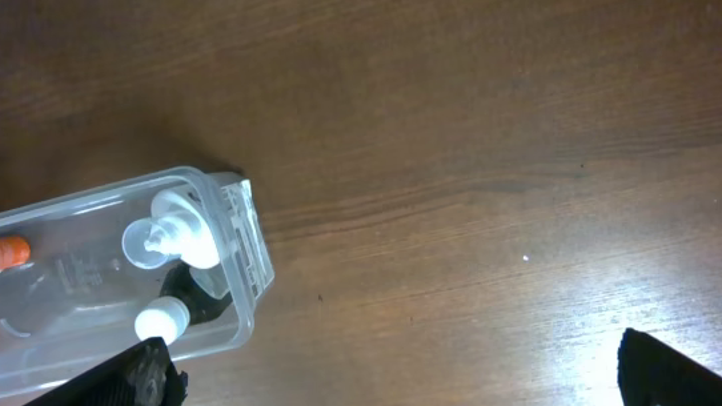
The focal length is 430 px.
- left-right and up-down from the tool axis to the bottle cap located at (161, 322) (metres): left by 0.146; down by 0.121
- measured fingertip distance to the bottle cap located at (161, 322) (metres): 0.245
